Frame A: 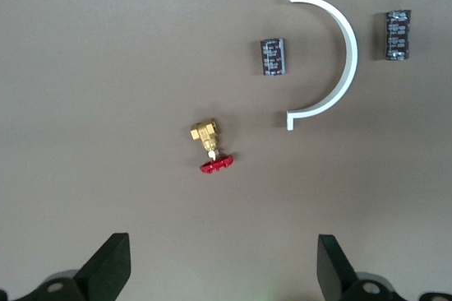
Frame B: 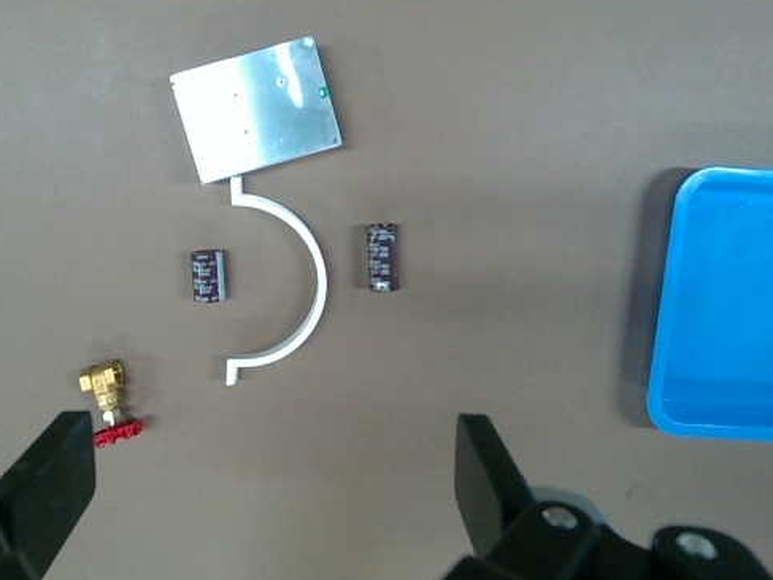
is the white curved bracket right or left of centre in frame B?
Left.
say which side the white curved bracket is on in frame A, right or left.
Right.
